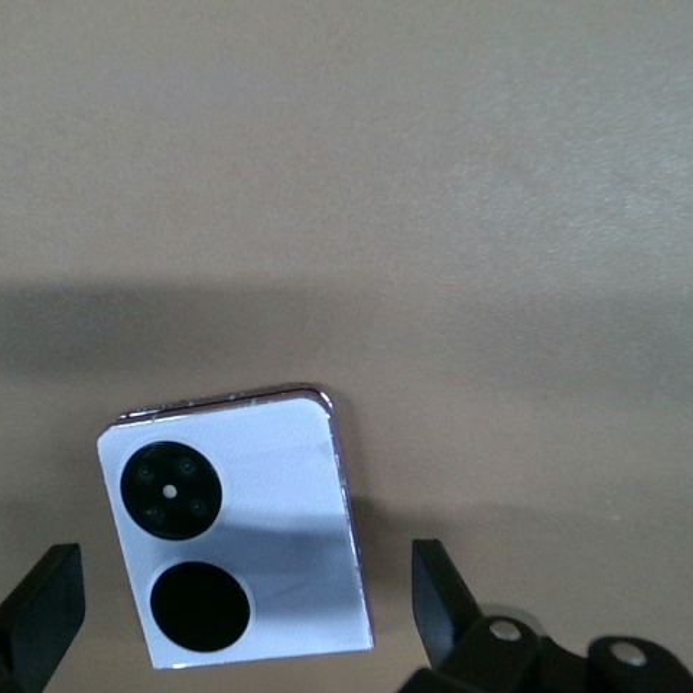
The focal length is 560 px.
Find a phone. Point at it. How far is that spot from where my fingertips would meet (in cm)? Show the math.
Where the fingertips would meet: at (248, 552), depth ~ 16.4 cm
Phone: at (228, 497), depth ~ 16.3 cm
Forward = object depth - fingertip depth = 16.3 - 16.4 = -0.1 cm
Right of the fingertips ~ -0.6 cm
Down from the fingertips ~ -1.6 cm
Total distance = sqrt(forward**2 + right**2 + down**2) = sqrt((-0.1)**2 + (-0.6)**2 + (-1.6)**2) = 1.7 cm
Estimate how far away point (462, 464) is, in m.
0.171
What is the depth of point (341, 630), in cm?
16.7
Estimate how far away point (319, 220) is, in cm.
16.5
